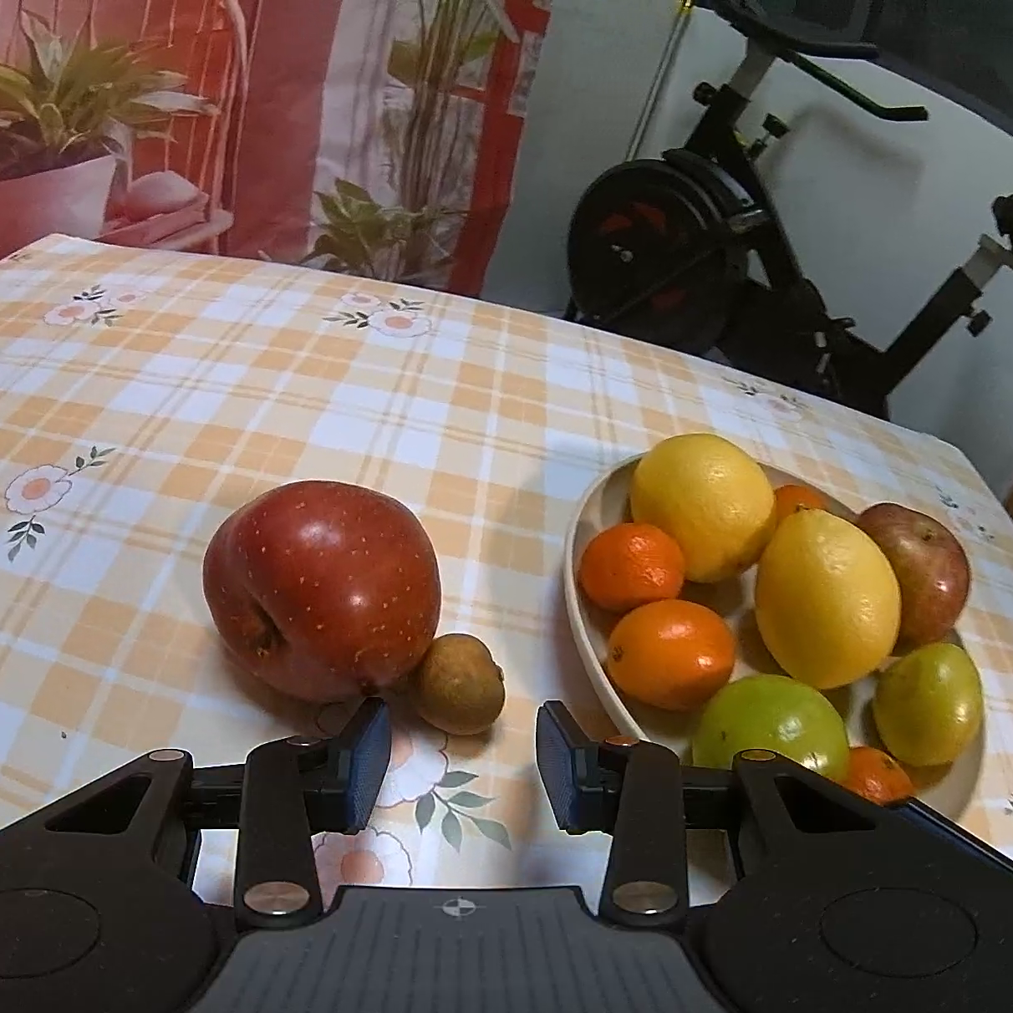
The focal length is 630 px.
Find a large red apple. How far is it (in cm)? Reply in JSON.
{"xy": [322, 578], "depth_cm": 14.3}
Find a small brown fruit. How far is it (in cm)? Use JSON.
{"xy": [456, 680], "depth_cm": 16.6}
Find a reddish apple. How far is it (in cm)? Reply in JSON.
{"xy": [930, 563], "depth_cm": 19.2}
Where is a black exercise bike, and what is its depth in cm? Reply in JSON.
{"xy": [665, 236], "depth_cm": 111.4}
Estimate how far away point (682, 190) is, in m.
1.032
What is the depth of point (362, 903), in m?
0.061
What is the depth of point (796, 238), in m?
1.128
